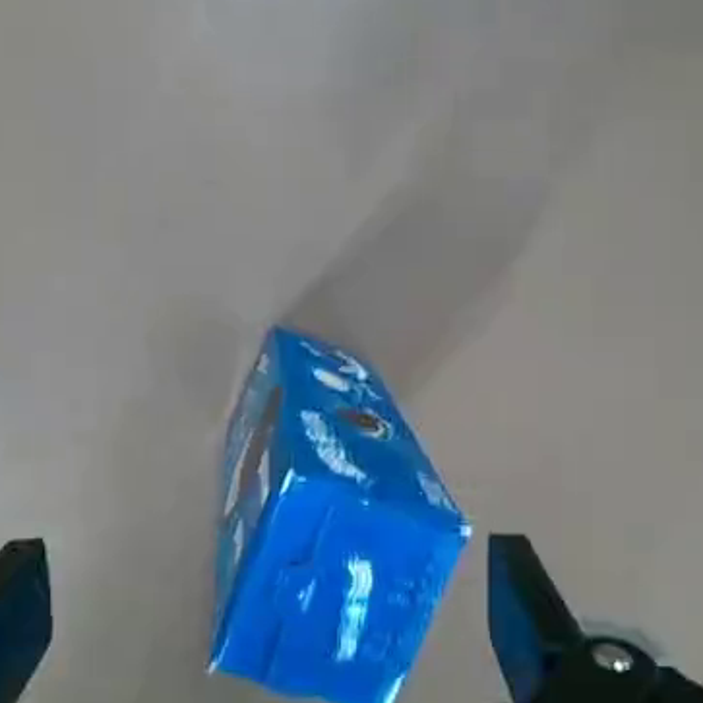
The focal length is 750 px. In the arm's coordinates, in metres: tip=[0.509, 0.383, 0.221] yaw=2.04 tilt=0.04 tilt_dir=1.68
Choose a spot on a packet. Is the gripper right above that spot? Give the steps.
Packet: pixel (326, 556)
Where the gripper would land: (279, 445)
Offset right in the image ~ 0.012 m
Offset up in the image ~ -0.022 m
Image right, in the arm's axes = (cos(yaw), sin(yaw)) = (cos(2.04), sin(2.04)) = (-0.452, 0.892)
Image up, in the arm's axes = (-sin(yaw), cos(yaw)) = (-0.892, -0.452)
Move = offset right * image right + offset up * image up = 0.012 * (-0.452, 0.892) + (-0.022) * (-0.892, -0.452) = (0.014, 0.021) m
Target = tip + move = (0.509, 0.383) + (0.014, 0.021) = (0.523, 0.404) m
Distance to move = sqrt(0.014**2 + 0.021**2) = 0.025 m
Lined up (within 0.02 m)? 0.025 >= 0.02, so no
